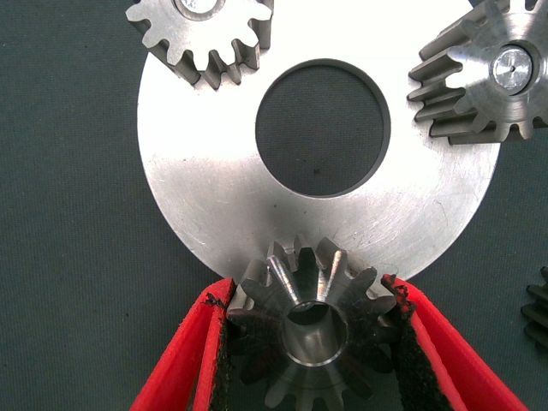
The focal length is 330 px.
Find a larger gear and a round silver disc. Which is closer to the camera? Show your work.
Larger gear: pixel (312, 330), depth ≈ 8.3 cm
Round silver disc: pixel (225, 205), depth ≈ 12.2 cm
Depths: 8.3 < 12.2
Closer to the camera: larger gear
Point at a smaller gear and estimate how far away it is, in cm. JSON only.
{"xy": [200, 38], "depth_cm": 8.9}
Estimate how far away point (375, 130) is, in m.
0.127
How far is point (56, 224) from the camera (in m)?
0.128
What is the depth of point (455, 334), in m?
0.069
